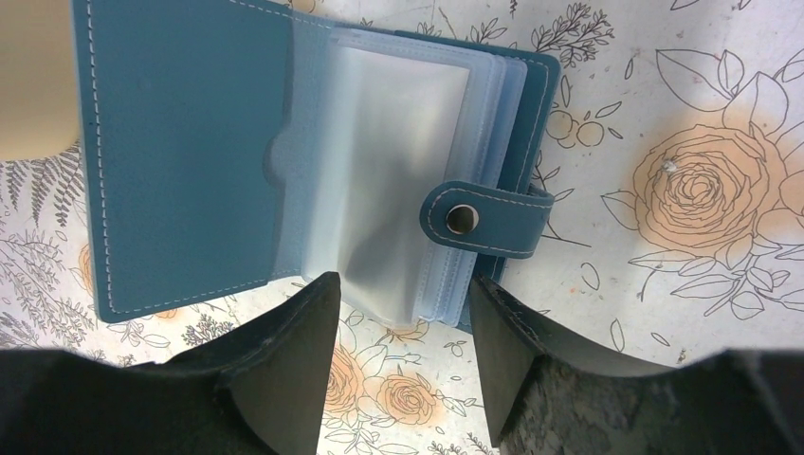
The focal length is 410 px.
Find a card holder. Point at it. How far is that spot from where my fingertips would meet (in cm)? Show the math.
Where the fingertips would meet: at (403, 282), depth ≈ 14.9 cm
Card holder: at (225, 187), depth ≈ 13.9 cm
Forward = object depth - fingertip depth = 13.9 - 14.9 = -1.0 cm
Right of the fingertips ≈ -6.1 cm
Down from the fingertips ≈ -3.4 cm
Distance = √(forward² + right² + down²) = √((-1.0)² + (-6.1)² + (-3.4)²) = 7.1 cm
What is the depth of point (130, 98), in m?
0.112
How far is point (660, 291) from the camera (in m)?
0.139
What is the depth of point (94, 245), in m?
0.117
